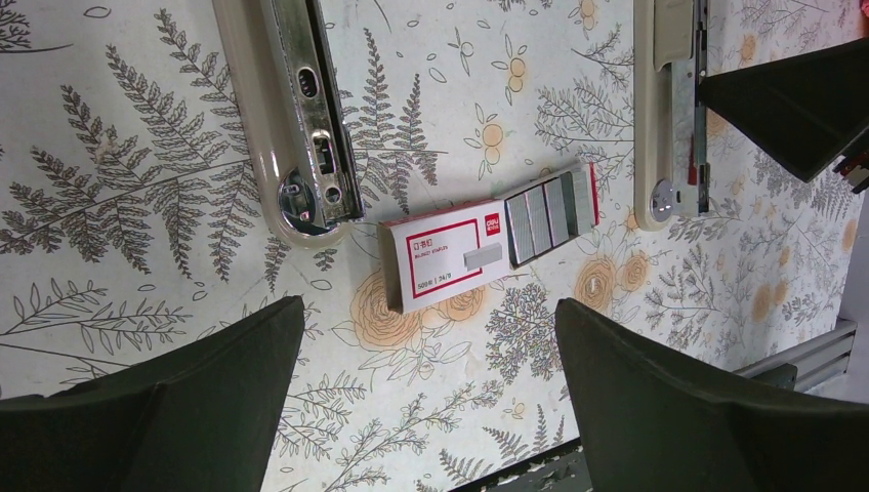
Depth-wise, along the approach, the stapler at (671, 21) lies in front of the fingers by 17.8 centimeters.
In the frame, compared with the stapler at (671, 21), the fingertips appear lower.
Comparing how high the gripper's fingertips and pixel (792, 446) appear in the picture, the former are higher.
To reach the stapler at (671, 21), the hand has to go right.
